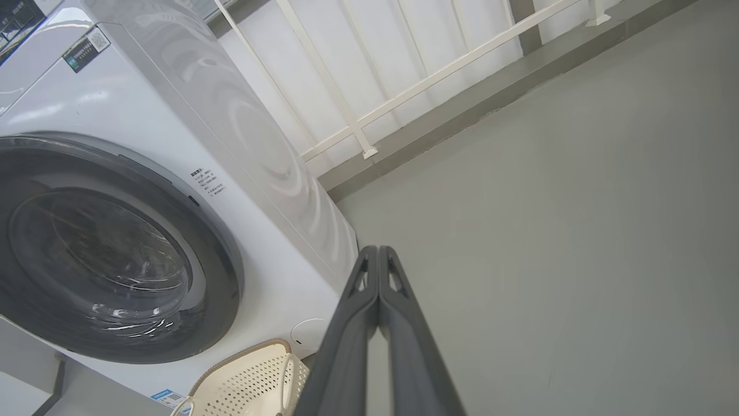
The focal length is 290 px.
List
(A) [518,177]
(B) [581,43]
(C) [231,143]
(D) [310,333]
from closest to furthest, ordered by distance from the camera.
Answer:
(C) [231,143]
(D) [310,333]
(A) [518,177]
(B) [581,43]

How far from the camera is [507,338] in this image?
0.474 m

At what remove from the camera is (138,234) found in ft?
1.568

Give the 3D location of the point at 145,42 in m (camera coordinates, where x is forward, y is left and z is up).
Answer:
(0.383, 0.315, 0.230)

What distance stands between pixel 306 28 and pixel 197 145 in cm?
85.9

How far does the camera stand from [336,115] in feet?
3.806

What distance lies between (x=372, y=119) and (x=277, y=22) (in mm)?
492

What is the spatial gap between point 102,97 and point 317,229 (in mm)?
404

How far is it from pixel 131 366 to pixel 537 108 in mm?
1362

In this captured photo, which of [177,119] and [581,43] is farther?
[581,43]

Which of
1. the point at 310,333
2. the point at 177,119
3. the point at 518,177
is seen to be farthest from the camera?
the point at 518,177

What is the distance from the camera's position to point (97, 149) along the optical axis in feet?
1.177

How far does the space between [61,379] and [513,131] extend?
7.479ft

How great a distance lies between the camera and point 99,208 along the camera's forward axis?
0.431 m

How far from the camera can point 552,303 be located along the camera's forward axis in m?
0.479

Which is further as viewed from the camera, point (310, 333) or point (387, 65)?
point (387, 65)

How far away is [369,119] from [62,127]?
3.141 feet

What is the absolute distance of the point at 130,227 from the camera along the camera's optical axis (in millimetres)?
467

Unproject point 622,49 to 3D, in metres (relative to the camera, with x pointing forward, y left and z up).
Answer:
(0.975, -0.919, 0.567)

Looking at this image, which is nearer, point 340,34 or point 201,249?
point 201,249

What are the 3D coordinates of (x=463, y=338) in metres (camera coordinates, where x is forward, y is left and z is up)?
(0.512, -0.173, -0.242)

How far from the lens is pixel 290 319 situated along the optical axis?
574 mm

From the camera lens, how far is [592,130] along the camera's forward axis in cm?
74.9
